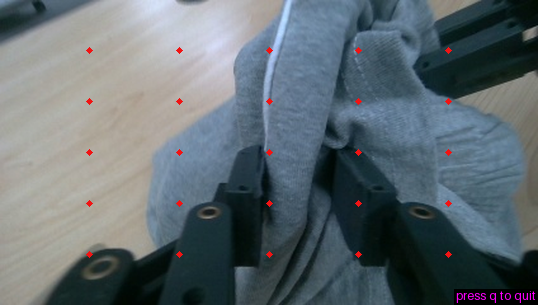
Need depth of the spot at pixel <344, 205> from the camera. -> 0.088 m
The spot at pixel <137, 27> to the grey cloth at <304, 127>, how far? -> 0.295 m
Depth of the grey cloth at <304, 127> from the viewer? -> 0.088 m
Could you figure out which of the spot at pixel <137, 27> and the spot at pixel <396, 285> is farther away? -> the spot at pixel <137, 27>
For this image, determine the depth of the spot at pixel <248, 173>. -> 0.083 m
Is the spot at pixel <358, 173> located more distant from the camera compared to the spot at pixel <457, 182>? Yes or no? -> no
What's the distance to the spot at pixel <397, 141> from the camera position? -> 0.093 m
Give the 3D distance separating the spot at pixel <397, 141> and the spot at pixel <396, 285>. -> 0.047 m
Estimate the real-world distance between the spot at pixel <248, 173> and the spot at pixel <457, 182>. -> 0.088 m
